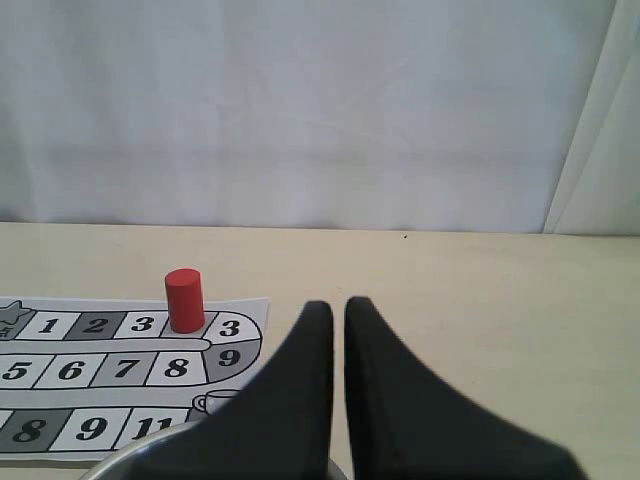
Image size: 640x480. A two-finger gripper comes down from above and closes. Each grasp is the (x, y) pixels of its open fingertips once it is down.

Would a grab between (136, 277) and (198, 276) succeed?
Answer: No

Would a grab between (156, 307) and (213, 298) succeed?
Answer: Yes

